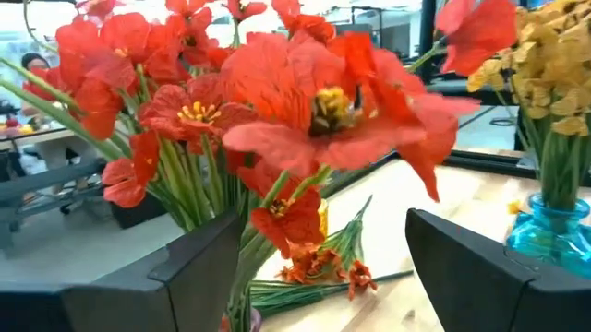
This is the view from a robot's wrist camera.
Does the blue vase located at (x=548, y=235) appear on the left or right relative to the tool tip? The answer is right.
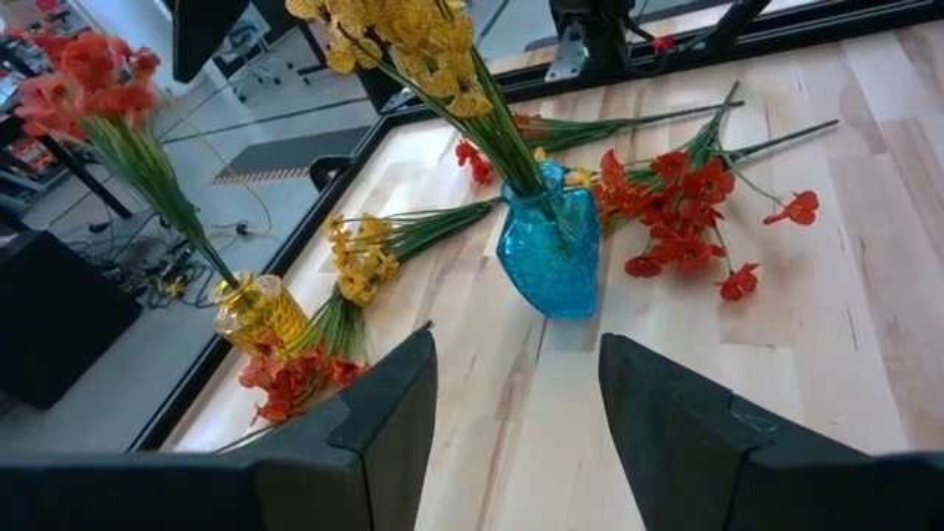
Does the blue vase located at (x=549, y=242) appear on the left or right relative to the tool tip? The answer is right.
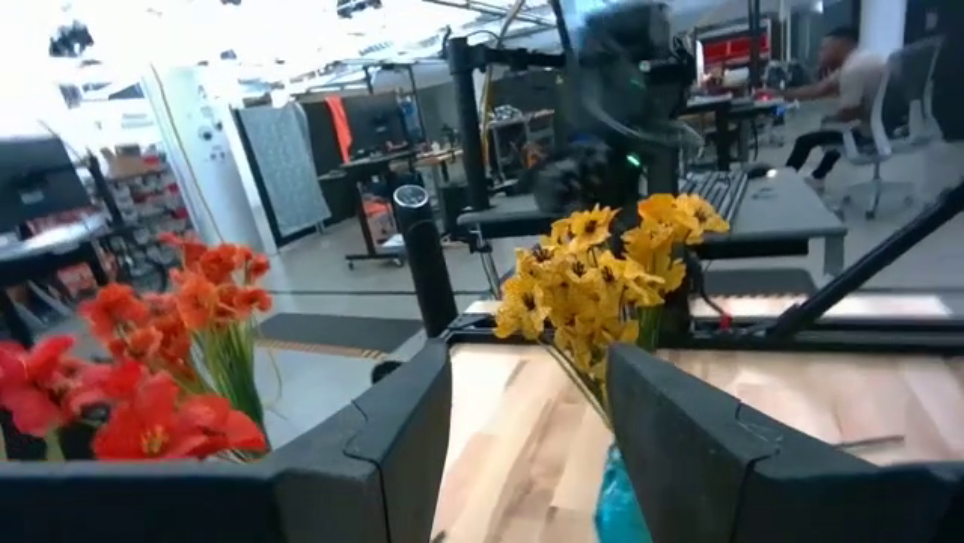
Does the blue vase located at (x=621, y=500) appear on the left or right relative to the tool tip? The answer is right.
